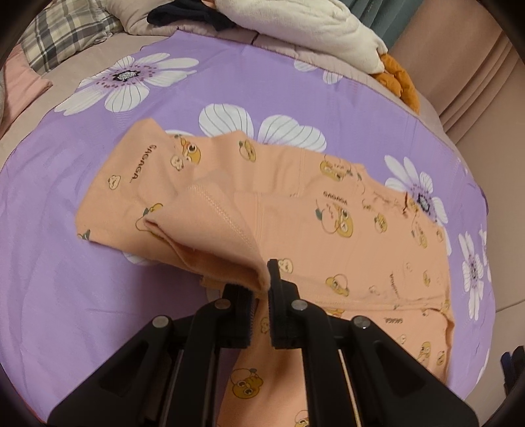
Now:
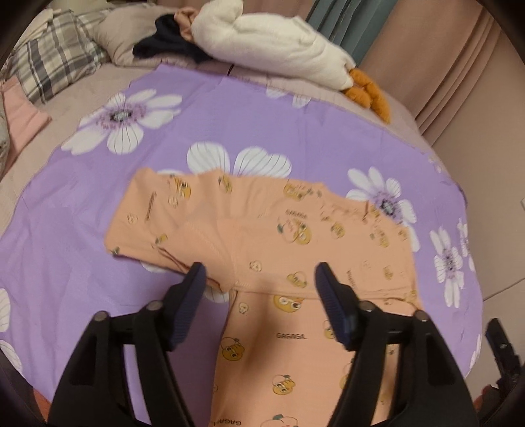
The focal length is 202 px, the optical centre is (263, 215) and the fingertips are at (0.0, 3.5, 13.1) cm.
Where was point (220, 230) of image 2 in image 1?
[240, 207]
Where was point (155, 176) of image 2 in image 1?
[157, 128]
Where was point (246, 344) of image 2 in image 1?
[266, 374]
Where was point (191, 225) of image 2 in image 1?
[200, 190]
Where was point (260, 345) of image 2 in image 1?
[287, 370]
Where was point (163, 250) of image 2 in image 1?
[154, 224]
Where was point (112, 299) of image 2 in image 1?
[85, 296]
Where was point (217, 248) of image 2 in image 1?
[238, 227]
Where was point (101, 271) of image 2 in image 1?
[72, 259]
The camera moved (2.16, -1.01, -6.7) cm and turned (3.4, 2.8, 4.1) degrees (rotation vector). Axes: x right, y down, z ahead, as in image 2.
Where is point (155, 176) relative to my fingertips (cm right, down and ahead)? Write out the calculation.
Same point in image 1: (157, 128)
Lens distortion: too large to triangulate
Depth ≈ 24.0 cm
Right of the camera ≈ -14.5 cm
Down from the camera ≈ -5.2 cm
Offset = (right, down, depth) - fingertips = (-14.5, -5.2, 24.0) - (0.0, 3.5, 13.1) = (-14.5, -8.7, 10.9) cm
Is that point where the fingertips would close? no
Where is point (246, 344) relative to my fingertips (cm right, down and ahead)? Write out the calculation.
Same point in image 1: (266, 374)
Lens distortion: too large to triangulate
Depth ≈ 16.5 cm
Right of the camera ≈ -1.6 cm
Down from the camera ≈ 12.4 cm
Offset = (right, down, depth) - fingertips = (-1.6, 12.4, 16.5) - (0.0, 3.5, 13.1) = (-1.6, 8.9, 3.4) cm
Is that point where the fingertips would close? no
